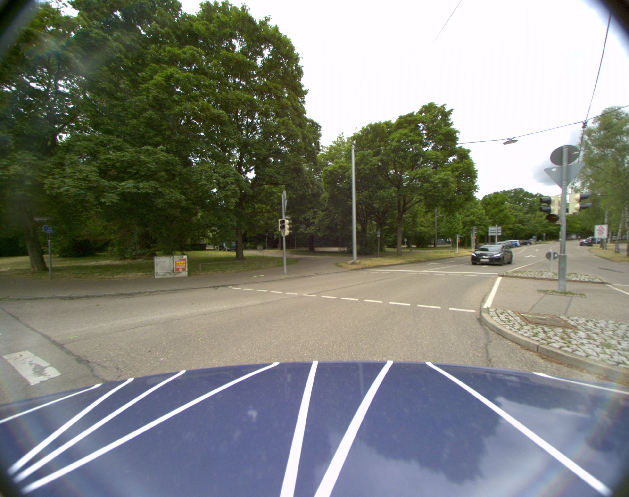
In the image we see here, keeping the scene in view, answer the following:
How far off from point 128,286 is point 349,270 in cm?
1207

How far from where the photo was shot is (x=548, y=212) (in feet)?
22.3

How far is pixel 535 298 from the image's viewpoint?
717cm

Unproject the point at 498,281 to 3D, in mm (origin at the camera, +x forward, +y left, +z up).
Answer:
(10190, -8434, -1426)

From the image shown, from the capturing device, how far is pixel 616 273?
43.1 ft

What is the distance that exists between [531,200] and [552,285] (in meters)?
99.4

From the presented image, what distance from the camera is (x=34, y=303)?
7.45m

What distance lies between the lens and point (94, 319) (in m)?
5.60

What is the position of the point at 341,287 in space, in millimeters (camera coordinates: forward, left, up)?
(10074, -1154, -1657)

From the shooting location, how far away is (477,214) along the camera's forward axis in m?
41.3

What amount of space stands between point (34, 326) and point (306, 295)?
684 centimetres

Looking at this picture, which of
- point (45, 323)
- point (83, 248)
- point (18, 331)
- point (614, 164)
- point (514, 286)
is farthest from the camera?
point (83, 248)

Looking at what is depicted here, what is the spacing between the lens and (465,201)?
1826 cm

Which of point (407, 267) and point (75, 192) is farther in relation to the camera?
point (407, 267)

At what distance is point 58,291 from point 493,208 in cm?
7311

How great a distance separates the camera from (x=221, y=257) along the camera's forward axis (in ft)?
82.0

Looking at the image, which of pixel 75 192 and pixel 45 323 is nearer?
pixel 45 323

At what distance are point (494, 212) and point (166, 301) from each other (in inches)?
2594

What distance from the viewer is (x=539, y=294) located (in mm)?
7722

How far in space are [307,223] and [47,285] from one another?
72.7 ft

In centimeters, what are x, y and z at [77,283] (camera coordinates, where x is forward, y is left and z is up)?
(1036, 1116, -154)

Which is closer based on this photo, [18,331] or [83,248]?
[18,331]

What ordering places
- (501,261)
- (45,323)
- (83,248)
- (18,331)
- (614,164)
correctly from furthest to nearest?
(83,248), (614,164), (501,261), (45,323), (18,331)
